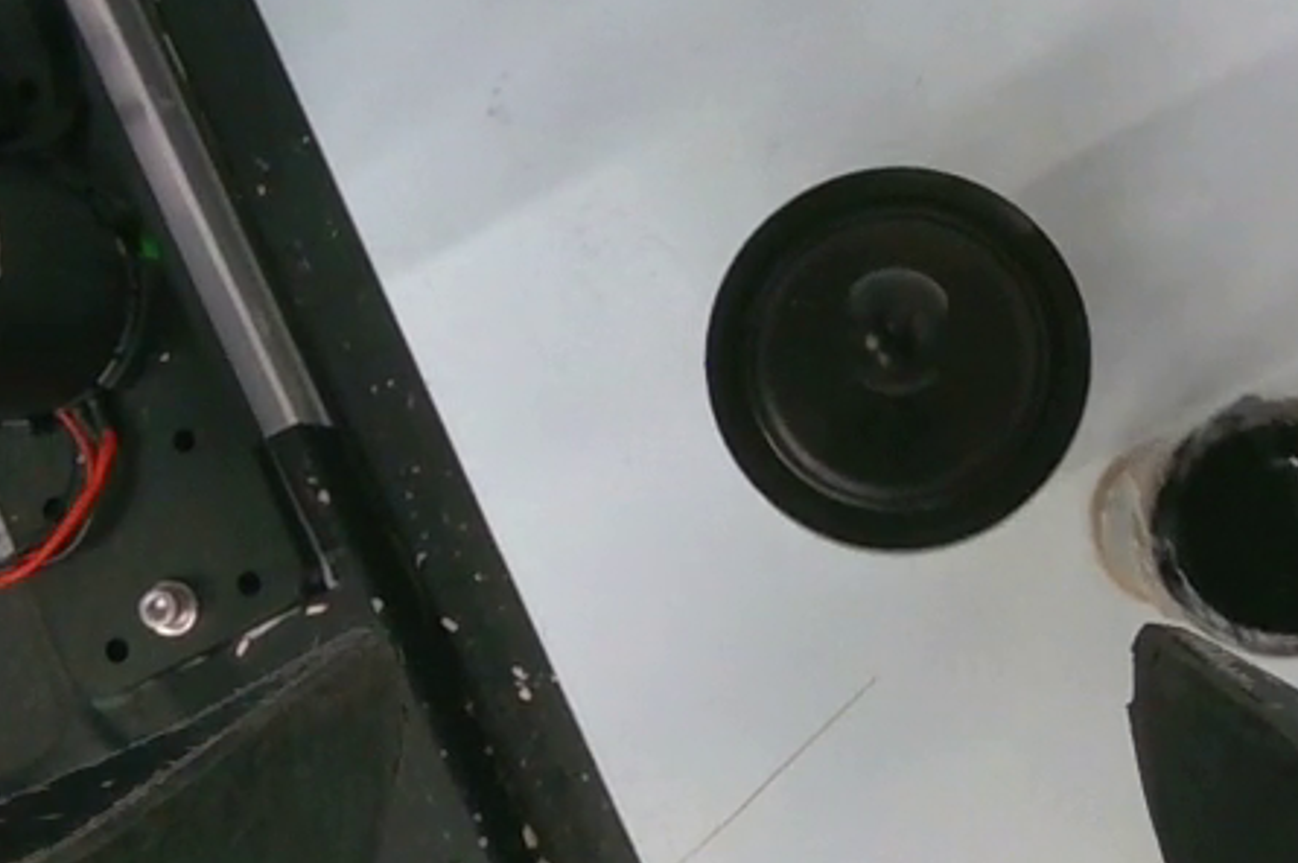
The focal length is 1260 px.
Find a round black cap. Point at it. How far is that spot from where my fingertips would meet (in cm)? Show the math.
Where the fingertips would meet: pixel (764, 651), depth ≈ 14.9 cm
Round black cap: pixel (899, 459), depth ≈ 19.6 cm
Ahead = object depth − fingertip depth = 19.6 − 14.9 = 4.7 cm
Right of the fingertips ≈ 2.1 cm
Down from the fingertips ≈ -2.5 cm
Distance = √(ahead² + right² + down²) = √(4.7² + 2.1² + (-2.5)²) = 5.7 cm
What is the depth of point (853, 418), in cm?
19.7
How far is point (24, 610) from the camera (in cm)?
32.6
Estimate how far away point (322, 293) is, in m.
0.33
